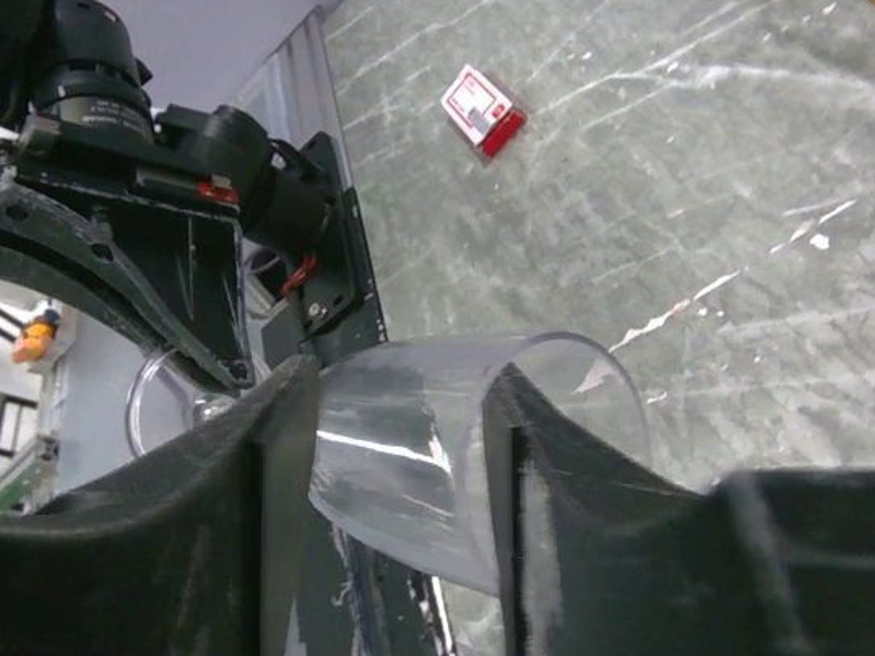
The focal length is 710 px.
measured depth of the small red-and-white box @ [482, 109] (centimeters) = 48
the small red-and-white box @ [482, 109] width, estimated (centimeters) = 4
